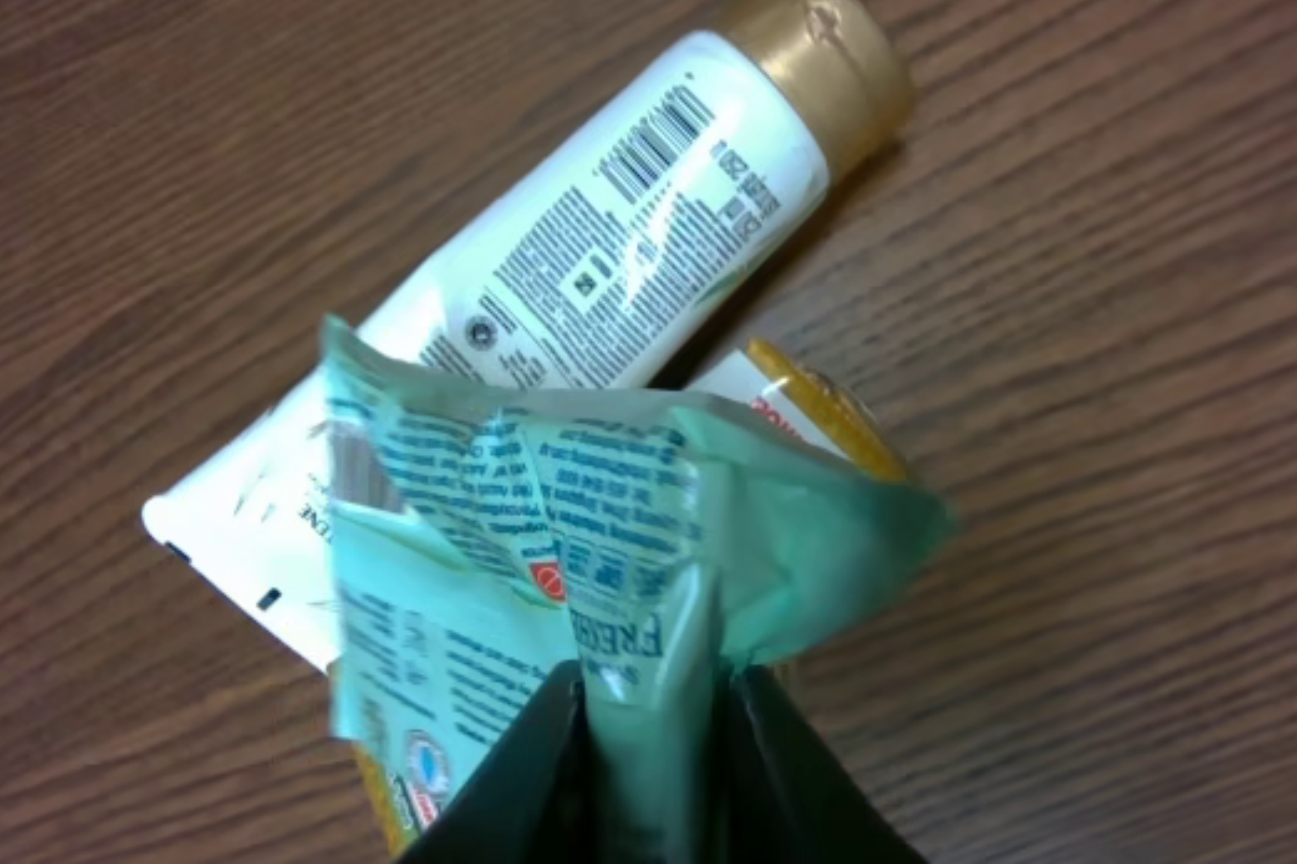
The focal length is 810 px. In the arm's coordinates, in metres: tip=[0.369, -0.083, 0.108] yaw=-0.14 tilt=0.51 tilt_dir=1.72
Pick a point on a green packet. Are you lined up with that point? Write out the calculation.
Green packet: at (626, 531)
Where the gripper would land: (658, 708)
Gap right in the picture ≈ -0.001 m
Gap up in the picture ≈ 0.022 m
Picture right, in the arm's axes = (cos(yaw), sin(yaw)) = (cos(-0.14), sin(-0.14)) = (0.990, -0.140)
Picture up, in the arm's axes = (-sin(yaw), cos(yaw)) = (0.140, 0.990)
Move = gap right · picture right + gap up · picture up = -0.001 · (0.990, -0.140) + 0.022 · (0.140, 0.990) = (0.002, 0.022) m
New position = tip + move = (0.369, -0.083) + (0.002, 0.022) = (0.371, -0.061) m
Distance to move = √(0.002² + 0.022²) = 0.022 m
Lined up (within 0.02 m)? 0.022 ≥ 0.02, so no
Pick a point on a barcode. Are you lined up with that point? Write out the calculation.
Barcode: at (670, 128)
Where the gripper would land: (658, 708)
Gap right in the picture ≈ -0.010 m
Gap up in the picture ≈ 0.101 m
Picture right, in the arm's axes = (cos(yaw), sin(yaw)) = (cos(-0.14), sin(-0.14)) = (0.990, -0.140)
Picture up, in the arm's axes = (-sin(yaw), cos(yaw)) = (0.140, 0.990)
Move = gap right · picture right + gap up · picture up = -0.010 · (0.990, -0.140) + 0.101 · (0.140, 0.990) = (0.004, 0.101) m
New position = tip + move = (0.369, -0.083) + (0.004, 0.101) = (0.373, 0.018) m
Distance to move = √(0.004² + 0.101²) = 0.101 m
Lined up (within 0.02 m)? 0.101 ≥ 0.02, so no
